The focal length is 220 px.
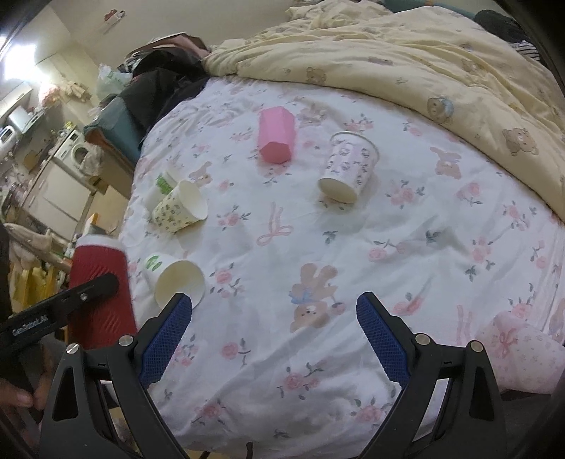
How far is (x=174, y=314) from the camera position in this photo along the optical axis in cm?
9.3

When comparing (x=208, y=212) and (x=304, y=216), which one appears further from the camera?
(x=208, y=212)

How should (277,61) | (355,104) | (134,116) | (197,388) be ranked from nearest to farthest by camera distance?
(197,388)
(355,104)
(277,61)
(134,116)

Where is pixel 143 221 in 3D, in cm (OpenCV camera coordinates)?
(-26.5, -2.7, 38.5)

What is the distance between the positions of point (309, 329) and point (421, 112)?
1.254 ft

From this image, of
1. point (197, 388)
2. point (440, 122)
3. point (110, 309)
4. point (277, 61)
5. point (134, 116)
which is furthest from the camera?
point (134, 116)

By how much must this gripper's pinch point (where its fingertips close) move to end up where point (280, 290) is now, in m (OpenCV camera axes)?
(0.007, 0.027, 0.113)

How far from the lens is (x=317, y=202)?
0.282 meters

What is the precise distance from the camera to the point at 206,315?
25.6 centimetres

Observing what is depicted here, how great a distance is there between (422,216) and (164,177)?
1.277 feet

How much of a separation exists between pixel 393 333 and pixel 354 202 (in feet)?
0.699

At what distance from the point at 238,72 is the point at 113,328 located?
80.9 cm

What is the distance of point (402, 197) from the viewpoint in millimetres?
237

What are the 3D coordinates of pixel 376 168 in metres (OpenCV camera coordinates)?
(0.144, -0.092, 0.269)

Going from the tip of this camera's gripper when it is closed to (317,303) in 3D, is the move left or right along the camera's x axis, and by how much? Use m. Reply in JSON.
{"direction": "right", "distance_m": 0.045}

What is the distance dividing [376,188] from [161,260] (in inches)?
11.52

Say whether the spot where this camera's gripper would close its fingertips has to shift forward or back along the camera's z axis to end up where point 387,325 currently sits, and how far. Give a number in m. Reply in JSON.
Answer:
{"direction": "back", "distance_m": 0.050}

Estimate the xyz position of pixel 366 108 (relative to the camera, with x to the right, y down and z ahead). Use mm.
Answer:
(171, -231, 324)

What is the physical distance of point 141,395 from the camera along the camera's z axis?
0.042 metres

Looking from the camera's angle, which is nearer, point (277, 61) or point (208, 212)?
point (208, 212)

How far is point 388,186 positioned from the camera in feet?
0.826

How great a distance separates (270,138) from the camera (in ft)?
1.037

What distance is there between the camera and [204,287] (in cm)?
27.2

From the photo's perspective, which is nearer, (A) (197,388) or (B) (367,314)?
(B) (367,314)

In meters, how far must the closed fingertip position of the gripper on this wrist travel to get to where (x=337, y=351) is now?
0.109

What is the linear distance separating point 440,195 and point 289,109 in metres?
0.353

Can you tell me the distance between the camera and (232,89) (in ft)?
1.905
